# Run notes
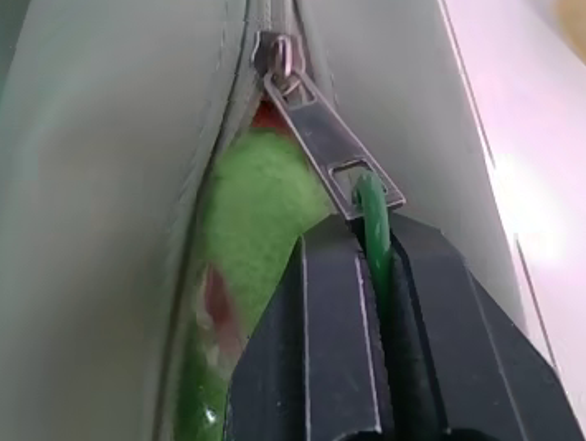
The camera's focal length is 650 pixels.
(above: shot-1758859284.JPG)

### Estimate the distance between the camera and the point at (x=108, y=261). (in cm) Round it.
approx. 10 cm

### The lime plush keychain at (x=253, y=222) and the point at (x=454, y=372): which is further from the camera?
the lime plush keychain at (x=253, y=222)

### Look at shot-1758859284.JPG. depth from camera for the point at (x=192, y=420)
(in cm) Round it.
approx. 10 cm

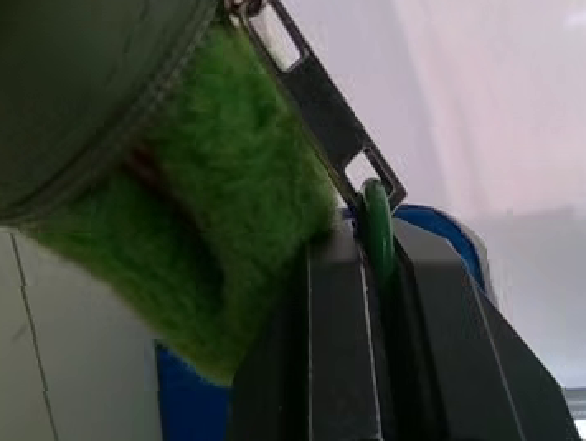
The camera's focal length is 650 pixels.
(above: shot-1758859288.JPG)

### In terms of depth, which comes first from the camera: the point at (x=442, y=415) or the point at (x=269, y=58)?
the point at (x=442, y=415)

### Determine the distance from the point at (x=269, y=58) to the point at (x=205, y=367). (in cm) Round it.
approx. 5 cm

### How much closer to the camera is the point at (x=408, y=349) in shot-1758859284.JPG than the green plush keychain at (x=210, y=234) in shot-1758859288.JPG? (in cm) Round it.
2 cm

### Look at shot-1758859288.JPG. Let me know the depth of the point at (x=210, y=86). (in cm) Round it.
approx. 8 cm

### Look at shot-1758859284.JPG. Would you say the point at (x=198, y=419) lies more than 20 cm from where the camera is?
no

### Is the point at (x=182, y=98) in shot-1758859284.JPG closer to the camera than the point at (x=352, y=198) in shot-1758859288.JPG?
no

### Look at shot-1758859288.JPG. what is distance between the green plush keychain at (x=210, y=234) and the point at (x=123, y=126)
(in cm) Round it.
approx. 2 cm

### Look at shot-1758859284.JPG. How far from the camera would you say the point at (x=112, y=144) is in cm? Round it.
approx. 10 cm

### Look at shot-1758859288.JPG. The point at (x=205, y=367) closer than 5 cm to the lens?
no

